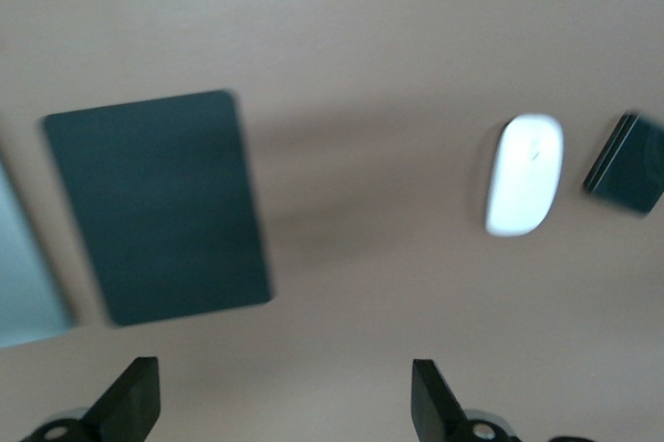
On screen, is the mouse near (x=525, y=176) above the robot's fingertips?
Yes

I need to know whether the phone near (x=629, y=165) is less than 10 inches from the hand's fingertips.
No

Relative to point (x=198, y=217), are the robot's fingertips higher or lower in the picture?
Lower

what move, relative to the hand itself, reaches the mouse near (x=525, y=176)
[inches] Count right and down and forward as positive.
[+8.1, -2.8, +9.3]

